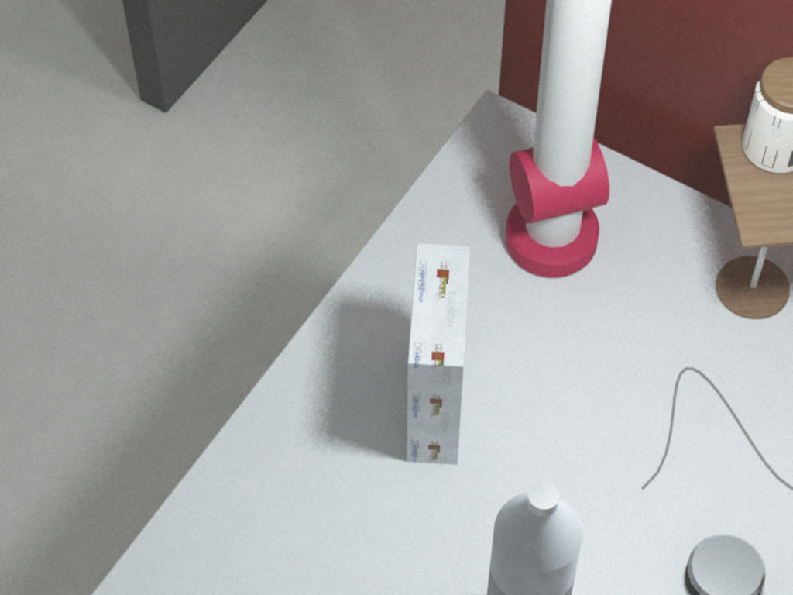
In this picture, how far from the camera is the box at (x=437, y=352)? A rough figure will do.
=> Roughly 1.9 metres
How far is the box at (x=437, y=352) located from the bottle at (x=535, y=545)? A rough figure will do.
=> Roughly 0.3 metres
Which sits closer to the camera, the spot at pixel (x=266, y=307) or the spot at pixel (x=332, y=515), in this frame?
=> The spot at pixel (x=332, y=515)
